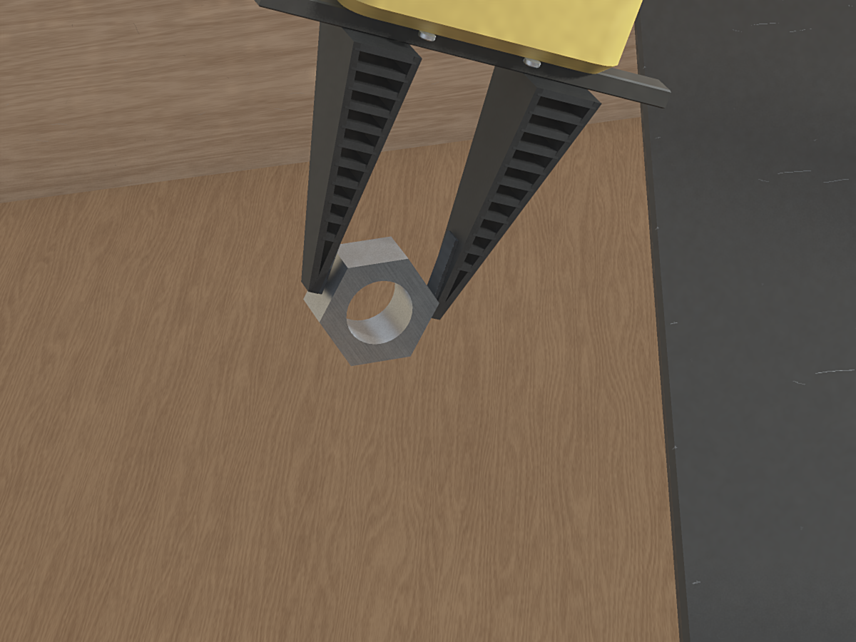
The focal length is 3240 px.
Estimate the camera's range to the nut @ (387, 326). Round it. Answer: The camera's distance to the nut @ (387, 326) comes out to 1.0 meters.
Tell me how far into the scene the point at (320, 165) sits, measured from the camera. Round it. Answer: Relative to the camera, the point at (320, 165) sits at a depth of 0.9 meters.
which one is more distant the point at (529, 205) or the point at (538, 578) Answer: In terms of distance to the camera, between the point at (529, 205) and the point at (538, 578) the larger belongs to the point at (529, 205).
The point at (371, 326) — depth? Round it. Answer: The camera sees the point at (371, 326) at a depth of 1.0 meters.
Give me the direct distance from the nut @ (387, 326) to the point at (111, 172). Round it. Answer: The estimated distance from the point at (111, 172) to the nut @ (387, 326) is 2.4 meters.
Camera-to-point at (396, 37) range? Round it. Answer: Measured from the camera, the point at (396, 37) is 0.9 meters away.
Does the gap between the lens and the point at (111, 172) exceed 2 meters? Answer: yes
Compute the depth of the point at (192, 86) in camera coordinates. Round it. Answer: In camera coordinates, the point at (192, 86) has a depth of 3.3 meters.
